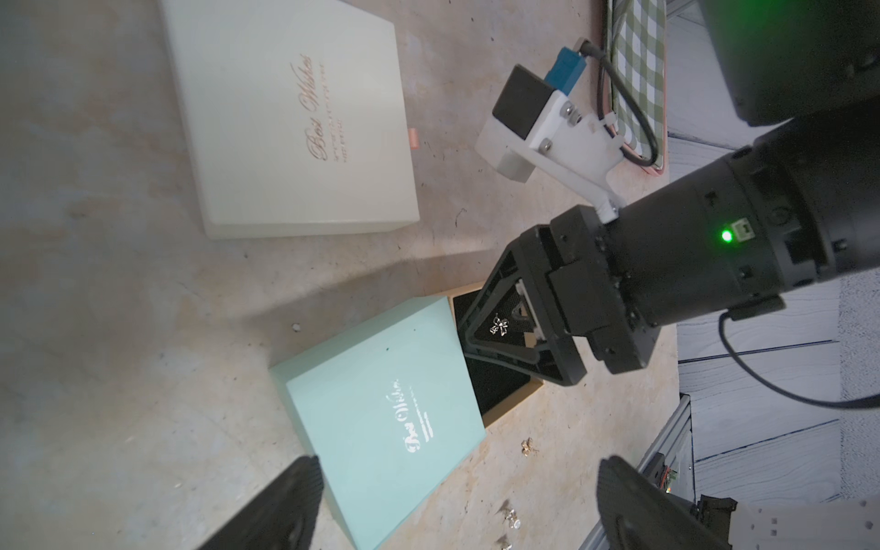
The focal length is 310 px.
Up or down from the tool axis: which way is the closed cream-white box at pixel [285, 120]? up
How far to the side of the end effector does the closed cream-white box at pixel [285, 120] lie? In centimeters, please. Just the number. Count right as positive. -6.7
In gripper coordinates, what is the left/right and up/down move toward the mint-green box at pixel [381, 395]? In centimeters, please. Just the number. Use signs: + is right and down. (-3.4, 2.2)
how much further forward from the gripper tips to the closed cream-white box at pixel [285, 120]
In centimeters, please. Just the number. 7.9
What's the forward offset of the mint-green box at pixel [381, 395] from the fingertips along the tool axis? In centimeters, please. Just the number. 5.0
